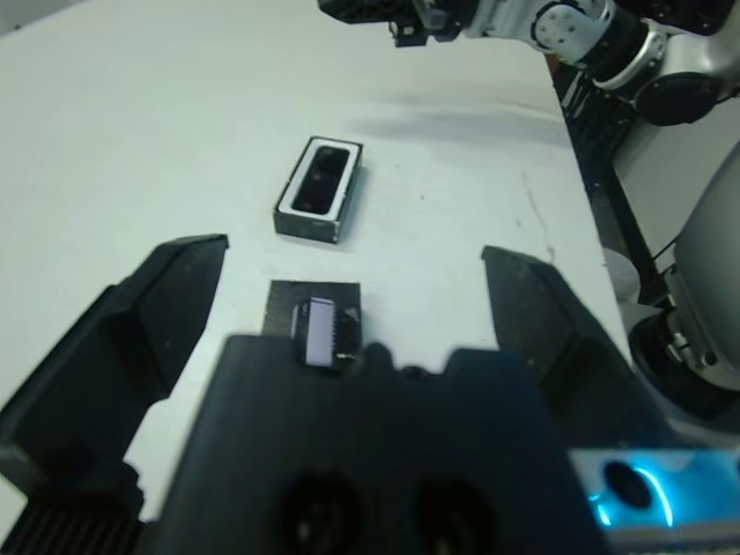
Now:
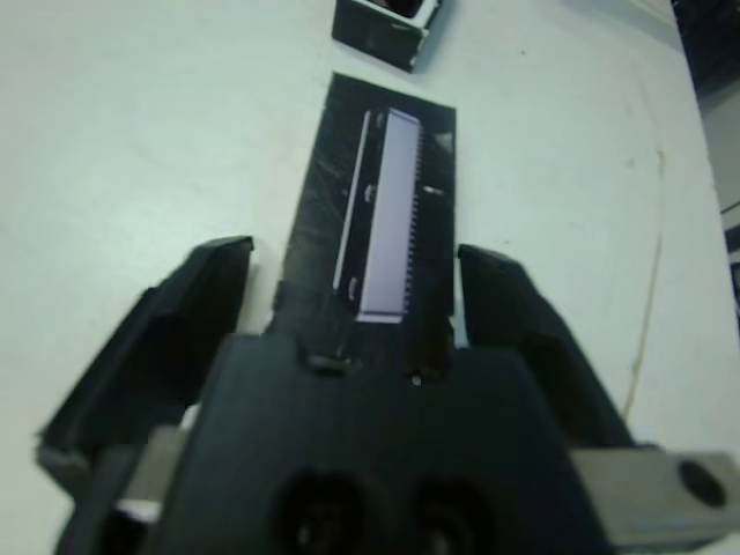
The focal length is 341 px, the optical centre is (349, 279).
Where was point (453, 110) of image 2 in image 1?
[358, 284]
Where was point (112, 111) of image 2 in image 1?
hidden
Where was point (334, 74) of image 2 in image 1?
[272, 281]
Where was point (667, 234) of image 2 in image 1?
hidden
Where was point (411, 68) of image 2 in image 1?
[335, 242]
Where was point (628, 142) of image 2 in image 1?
[519, 249]
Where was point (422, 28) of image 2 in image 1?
[334, 221]
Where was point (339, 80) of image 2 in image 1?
[274, 286]
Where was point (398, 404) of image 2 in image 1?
on the gripper
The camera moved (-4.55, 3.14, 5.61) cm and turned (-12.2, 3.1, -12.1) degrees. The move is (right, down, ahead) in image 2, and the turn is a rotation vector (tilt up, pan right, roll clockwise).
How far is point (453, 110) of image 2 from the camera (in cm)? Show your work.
In image 1: (358, 284)
Lens distortion: small
Without the rotation = (358, 284) rotated by (12.2, -3.1, 12.1) degrees = (346, 211)
Disparity in x = 346 − 453 = -107 px
Pixels from centre = 346 − 349 = -3 px
Depth = (focal length × move right − pixels from centre × move ahead) / disparity = (341 × (-4.55) − (-3) × 5.61) / (-107) = (-1551.55 − (-16.83)) / (-107) = -1534.72 / (-107) = 14.3 cm
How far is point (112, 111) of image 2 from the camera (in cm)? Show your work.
In image 1: hidden, so can't triangulate
Depth by eye ≈ 13.9 cm
